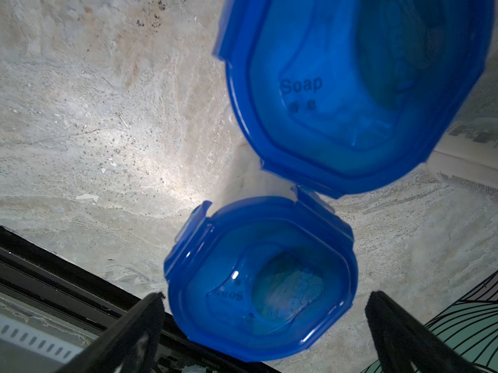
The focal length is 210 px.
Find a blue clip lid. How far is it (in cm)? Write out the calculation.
Pixel: (352, 78)
Edge pixels: (231, 98), (464, 98)
Size in the image = 464 - 231 = 233 px
Real size ~ 8.1 cm
Distance = focal length * real size / size in the image = 210 * 8.1 / 233 = 7.3 cm
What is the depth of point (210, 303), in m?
0.097
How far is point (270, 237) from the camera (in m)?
0.089
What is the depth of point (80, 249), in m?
0.244
